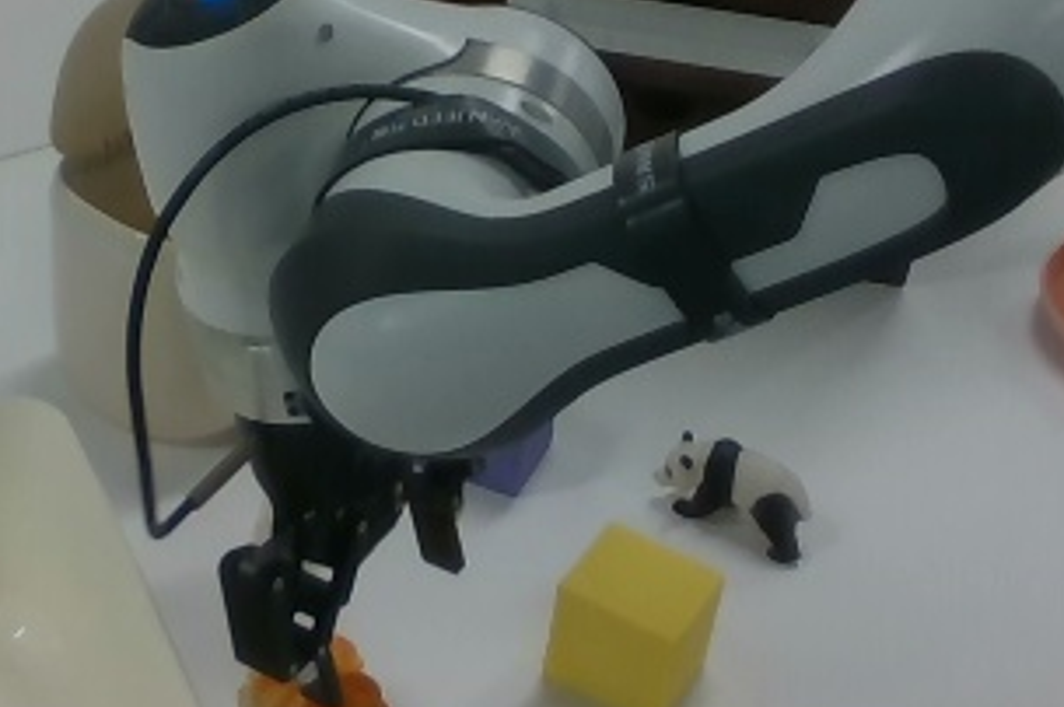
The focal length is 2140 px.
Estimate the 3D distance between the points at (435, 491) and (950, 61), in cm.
39.2
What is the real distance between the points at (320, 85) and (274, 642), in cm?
25.5
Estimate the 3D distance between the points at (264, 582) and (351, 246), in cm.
23.8
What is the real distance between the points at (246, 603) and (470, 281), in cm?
27.0
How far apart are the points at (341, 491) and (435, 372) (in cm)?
20.2
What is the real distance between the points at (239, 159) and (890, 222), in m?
0.23
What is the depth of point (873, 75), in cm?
61.2
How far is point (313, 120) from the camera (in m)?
0.75
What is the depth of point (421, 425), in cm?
68.4
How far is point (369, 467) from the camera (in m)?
0.86
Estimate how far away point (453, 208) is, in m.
0.67
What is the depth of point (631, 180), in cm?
64.1
